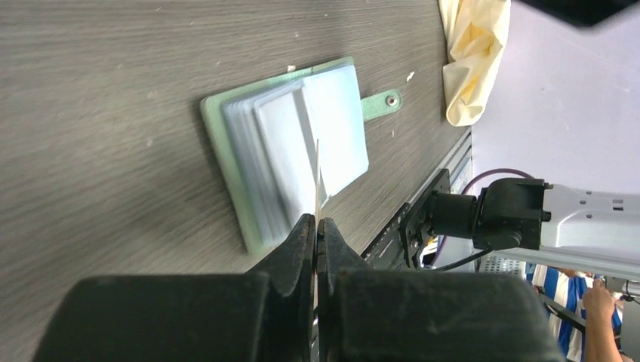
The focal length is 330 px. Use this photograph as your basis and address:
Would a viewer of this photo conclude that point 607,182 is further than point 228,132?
Yes

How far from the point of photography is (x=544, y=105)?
0.61 metres

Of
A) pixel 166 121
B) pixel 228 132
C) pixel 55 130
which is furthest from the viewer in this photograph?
pixel 228 132

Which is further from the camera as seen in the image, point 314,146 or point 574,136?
point 574,136

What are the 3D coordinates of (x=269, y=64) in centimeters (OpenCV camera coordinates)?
(-3.4, -7.9, 21.6)

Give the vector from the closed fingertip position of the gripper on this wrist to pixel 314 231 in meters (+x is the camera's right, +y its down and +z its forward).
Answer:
(0.000, 0.000, -0.031)

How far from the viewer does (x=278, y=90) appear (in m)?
0.20

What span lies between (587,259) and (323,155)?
0.70 metres

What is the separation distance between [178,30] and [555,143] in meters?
0.71

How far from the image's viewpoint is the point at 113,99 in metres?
0.14

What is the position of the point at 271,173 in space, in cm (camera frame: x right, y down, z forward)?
(-3.1, -0.6, 20.9)

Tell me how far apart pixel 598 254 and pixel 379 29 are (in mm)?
660

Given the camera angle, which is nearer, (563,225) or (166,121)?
(166,121)

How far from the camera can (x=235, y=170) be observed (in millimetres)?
197

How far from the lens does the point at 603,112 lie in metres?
0.57

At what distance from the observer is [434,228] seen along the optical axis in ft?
1.53

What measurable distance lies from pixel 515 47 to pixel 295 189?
592 mm

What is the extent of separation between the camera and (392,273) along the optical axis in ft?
0.11

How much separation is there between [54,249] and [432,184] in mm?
465

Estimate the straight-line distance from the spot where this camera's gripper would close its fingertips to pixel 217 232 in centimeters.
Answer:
7.3

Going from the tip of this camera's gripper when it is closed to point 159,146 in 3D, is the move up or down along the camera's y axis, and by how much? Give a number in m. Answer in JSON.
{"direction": "up", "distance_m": 0.036}

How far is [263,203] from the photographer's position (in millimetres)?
216

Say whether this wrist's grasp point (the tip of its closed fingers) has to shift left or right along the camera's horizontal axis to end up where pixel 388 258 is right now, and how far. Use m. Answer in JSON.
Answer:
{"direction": "right", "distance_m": 0.085}

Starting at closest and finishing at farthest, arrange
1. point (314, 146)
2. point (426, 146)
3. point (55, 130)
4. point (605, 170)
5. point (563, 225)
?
1. point (55, 130)
2. point (314, 146)
3. point (563, 225)
4. point (426, 146)
5. point (605, 170)

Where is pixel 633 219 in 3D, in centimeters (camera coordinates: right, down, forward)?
(32.3, 3.7, 33.2)

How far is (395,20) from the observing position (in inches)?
14.62

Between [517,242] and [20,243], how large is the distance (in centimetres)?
44.2
